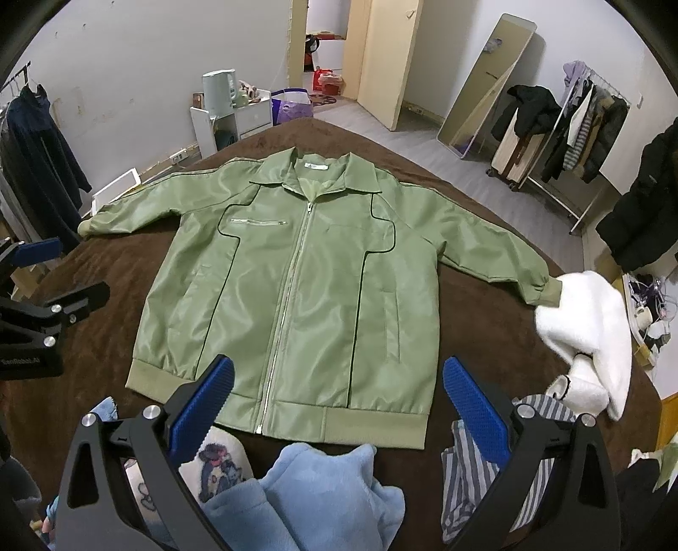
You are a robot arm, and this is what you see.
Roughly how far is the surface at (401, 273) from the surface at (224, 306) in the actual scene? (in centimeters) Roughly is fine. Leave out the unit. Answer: 32
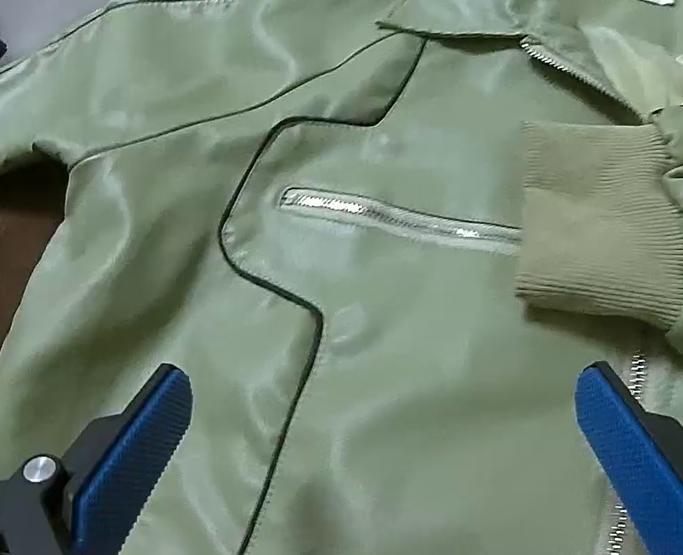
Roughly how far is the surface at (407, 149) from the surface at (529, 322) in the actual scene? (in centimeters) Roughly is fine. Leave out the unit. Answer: 11
